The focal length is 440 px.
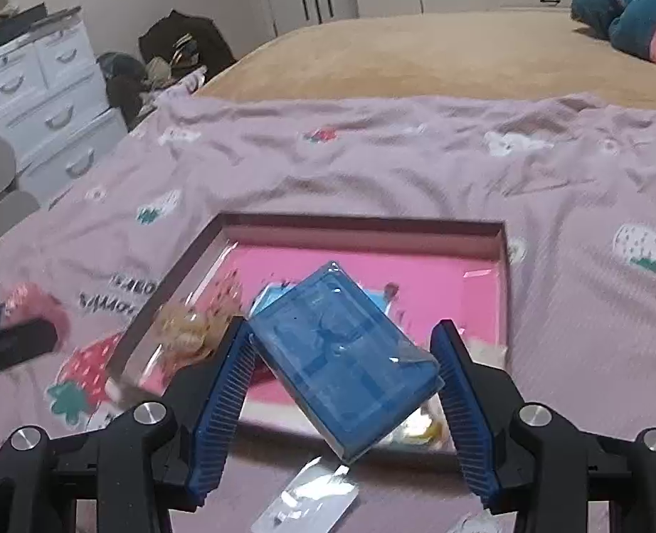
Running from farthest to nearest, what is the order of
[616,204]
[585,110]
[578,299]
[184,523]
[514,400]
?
[585,110] → [616,204] → [578,299] → [184,523] → [514,400]

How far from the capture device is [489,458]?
0.245 ft

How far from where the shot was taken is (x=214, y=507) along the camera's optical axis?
0.26 m

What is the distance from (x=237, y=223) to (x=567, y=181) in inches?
15.08

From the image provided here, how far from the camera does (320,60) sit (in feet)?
3.61

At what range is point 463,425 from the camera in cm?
8.9

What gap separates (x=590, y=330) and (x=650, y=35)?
98.1 cm

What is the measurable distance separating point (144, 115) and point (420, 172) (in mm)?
1468

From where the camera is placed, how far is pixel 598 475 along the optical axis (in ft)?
0.21

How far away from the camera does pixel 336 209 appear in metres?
0.49

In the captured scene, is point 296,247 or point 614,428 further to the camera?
point 296,247

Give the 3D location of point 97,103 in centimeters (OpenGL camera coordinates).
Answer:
(-90.4, 60.9, -144.3)

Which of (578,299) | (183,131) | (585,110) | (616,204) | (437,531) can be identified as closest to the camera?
(437,531)

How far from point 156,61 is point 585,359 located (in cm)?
217.9

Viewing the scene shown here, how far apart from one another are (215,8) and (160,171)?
2580 millimetres

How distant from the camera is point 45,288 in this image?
0.47 meters

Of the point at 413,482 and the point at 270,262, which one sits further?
the point at 270,262

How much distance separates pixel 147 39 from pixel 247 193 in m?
2.05

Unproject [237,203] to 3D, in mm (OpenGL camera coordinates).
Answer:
(-114, 78, -535)

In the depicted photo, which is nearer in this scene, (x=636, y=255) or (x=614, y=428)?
(x=614, y=428)

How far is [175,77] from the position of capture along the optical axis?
5.830 ft

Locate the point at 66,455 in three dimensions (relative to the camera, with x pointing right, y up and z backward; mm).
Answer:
(-52, -39, -71)

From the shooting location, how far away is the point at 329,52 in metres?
1.17
